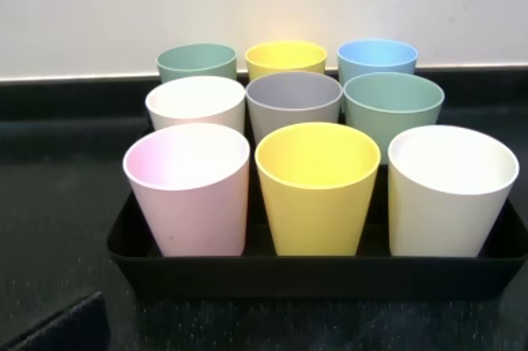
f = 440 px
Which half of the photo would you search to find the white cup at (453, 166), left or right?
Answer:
Right.
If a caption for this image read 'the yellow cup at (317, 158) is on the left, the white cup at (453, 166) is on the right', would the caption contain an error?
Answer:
No.
